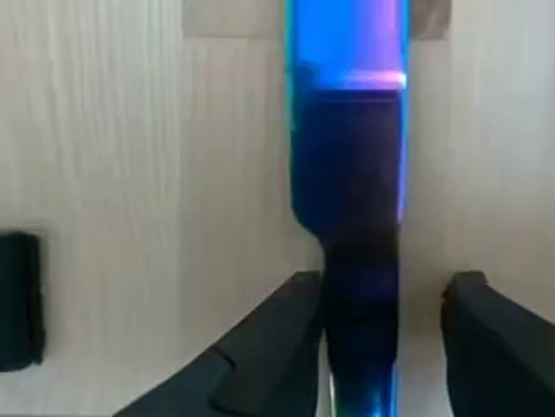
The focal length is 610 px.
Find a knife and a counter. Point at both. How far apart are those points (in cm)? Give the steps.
Knife: pixel (351, 131), depth ≈ 9.1 cm
Counter: pixel (97, 73), depth ≈ 9.3 cm
Difference across the image ≈ 4.0 cm
Depth difference = 9.3 - 9.1 = 0.2 cm
Total distance = √(difference across the image² + depth difference²) = √(4.0² + 0.2²) = 4.0 cm
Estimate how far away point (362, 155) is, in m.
0.091
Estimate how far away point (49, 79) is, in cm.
9.4
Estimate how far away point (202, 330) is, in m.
0.098
